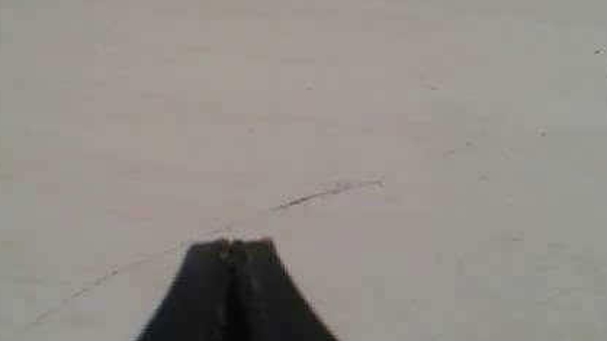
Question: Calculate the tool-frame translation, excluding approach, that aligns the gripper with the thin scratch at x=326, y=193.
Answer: Right 5.7 cm, down 11.1 cm.

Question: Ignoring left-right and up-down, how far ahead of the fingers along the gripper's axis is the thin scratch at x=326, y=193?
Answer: 24.7 cm.

